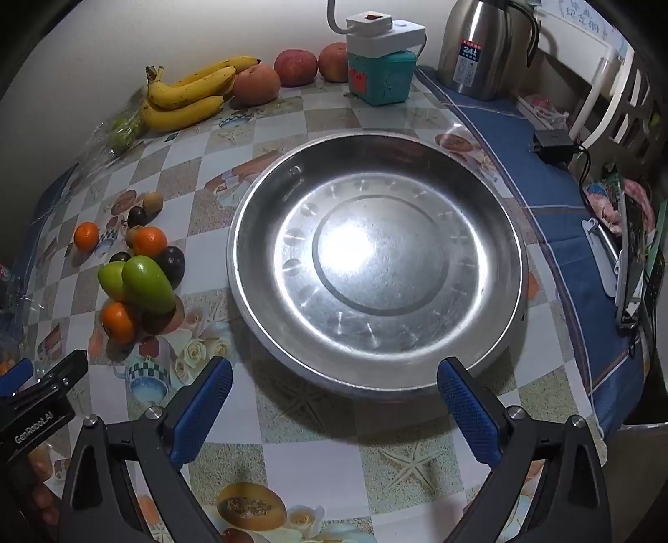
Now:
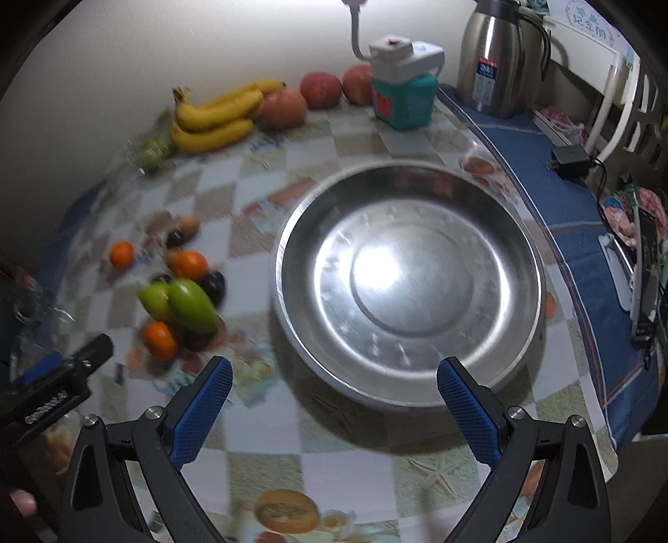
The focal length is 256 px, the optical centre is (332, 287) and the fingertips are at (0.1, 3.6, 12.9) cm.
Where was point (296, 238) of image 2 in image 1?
[256, 210]
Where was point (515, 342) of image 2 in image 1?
[495, 323]
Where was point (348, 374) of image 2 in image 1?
[311, 357]
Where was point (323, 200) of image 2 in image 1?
[286, 171]
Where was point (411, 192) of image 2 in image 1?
[382, 164]
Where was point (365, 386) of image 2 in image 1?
[331, 370]
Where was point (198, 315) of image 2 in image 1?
[154, 294]
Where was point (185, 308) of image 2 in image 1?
[142, 287]
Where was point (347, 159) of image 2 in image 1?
[317, 132]
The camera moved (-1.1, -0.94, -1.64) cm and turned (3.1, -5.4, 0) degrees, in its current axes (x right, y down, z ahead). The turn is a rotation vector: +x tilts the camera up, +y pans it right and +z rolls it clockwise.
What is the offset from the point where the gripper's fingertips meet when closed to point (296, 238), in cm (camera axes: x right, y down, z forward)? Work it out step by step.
In image 1: (256, 210)
Lens distortion: too large to triangulate
Estimated depth ≈ 22.3 cm
Right of the camera = (x - centre x) × depth / focal length = (296 - 332) × 22.3 / 256 = -3.1 cm
Down from the camera = (y - centre y) × depth / focal length = (238 - 287) × 22.3 / 256 = -4.3 cm
From the fingertips = (right, down, depth) - fingertips = (-3.1, -4.3, 22.3) - (0.1, 3.6, 12.9) = (-3.2, -7.9, 9.4) cm
Would the fingertips close on that exact spot? no
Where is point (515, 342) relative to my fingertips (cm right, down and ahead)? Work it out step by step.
In image 1: (495, 323)
Lens distortion: too large to triangulate
Estimated depth ≈ 16.0 cm
Right of the camera ≈ 14.3 cm
Down from the camera ≈ 4.3 cm
From the fingertips = (right, down, depth) - fingertips = (14.3, 4.3, 16.0) - (0.1, 3.6, 12.9) = (14.2, 0.7, 3.1) cm
Would the fingertips close on that exact spot? no
